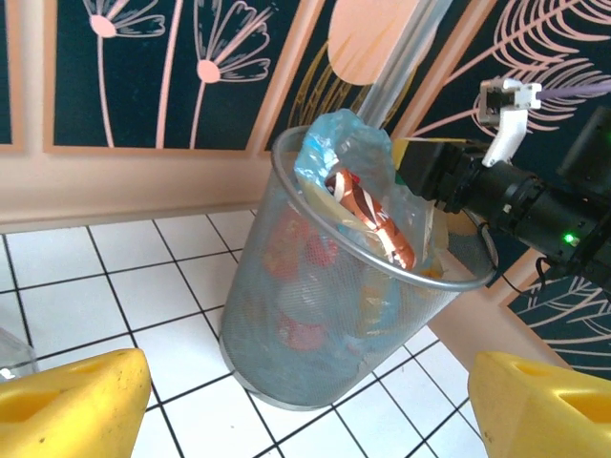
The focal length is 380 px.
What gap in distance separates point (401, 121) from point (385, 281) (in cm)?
55.5

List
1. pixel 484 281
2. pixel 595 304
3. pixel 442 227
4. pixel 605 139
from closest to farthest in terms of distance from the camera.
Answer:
pixel 605 139 → pixel 484 281 → pixel 442 227 → pixel 595 304

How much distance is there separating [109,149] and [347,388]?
1.542ft

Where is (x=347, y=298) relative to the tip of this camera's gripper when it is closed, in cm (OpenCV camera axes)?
(3.8, 2.6, 24.6)

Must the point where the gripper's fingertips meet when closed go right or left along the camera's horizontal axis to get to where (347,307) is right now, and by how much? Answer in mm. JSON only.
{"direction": "right", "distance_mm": 38}

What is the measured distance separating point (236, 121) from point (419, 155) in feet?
1.218

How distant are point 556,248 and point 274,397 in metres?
0.342

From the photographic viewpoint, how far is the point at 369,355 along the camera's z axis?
1.317 feet

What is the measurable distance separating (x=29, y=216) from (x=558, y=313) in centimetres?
83.7

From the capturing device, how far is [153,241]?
59.5 centimetres

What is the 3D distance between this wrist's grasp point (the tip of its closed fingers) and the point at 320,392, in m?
0.390

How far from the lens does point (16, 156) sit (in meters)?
0.481

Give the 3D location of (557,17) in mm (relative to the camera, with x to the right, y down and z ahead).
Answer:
(388, -327, 573)

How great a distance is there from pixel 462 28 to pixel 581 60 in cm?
20.6

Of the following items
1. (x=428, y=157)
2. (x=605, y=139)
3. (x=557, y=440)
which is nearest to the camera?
(x=557, y=440)

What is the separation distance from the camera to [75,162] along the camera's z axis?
53.1cm

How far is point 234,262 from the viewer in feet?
2.082

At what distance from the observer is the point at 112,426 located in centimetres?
7.8

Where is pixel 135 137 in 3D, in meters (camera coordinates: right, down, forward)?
(-0.250, -0.139, 0.558)

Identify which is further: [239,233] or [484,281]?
[239,233]

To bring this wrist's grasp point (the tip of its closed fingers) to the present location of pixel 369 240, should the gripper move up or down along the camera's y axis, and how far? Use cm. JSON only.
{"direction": "up", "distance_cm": 2.6}

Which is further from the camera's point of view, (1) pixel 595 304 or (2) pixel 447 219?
(1) pixel 595 304

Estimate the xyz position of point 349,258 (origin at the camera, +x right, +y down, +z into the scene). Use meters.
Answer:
(0.039, 0.022, 0.316)

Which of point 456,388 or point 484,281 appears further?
point 456,388

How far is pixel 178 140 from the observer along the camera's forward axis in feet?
1.987

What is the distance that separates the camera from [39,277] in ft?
1.555

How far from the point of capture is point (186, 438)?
0.405 metres
